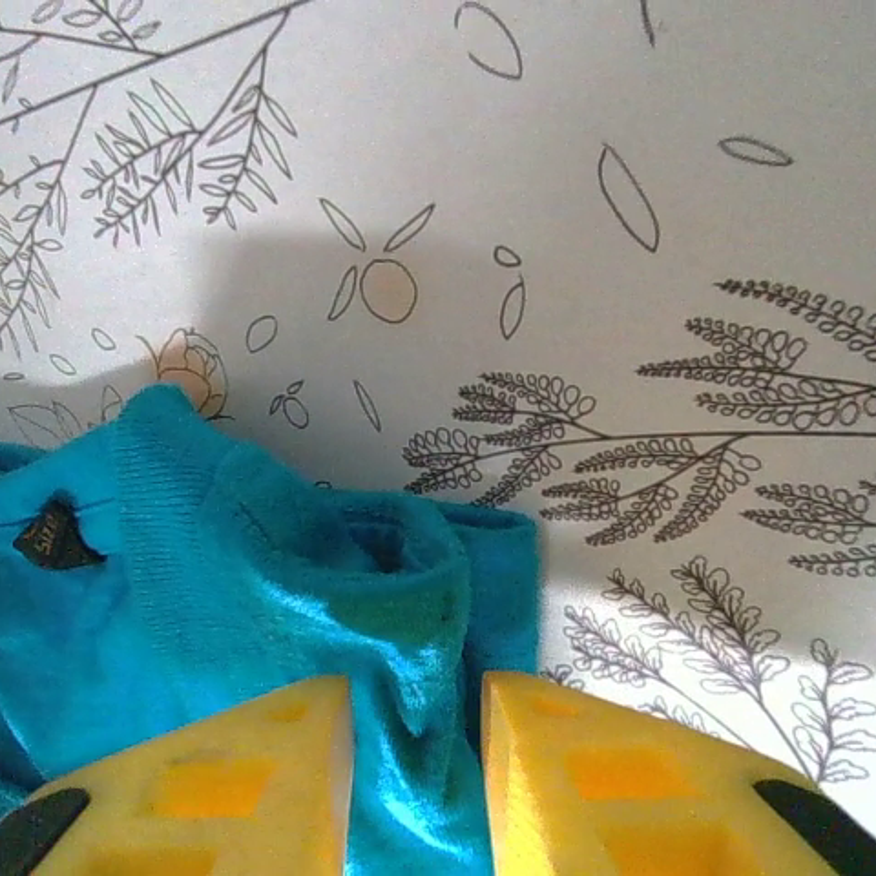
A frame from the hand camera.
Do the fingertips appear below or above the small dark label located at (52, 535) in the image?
below
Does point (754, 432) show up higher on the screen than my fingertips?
yes
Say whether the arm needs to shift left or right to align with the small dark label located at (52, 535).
left
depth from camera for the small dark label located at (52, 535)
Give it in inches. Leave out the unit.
5.4
